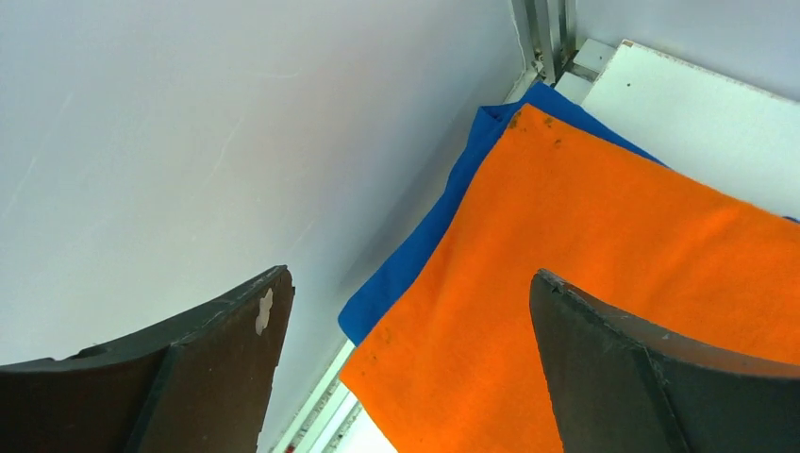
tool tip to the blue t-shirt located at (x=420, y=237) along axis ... 87 millimetres
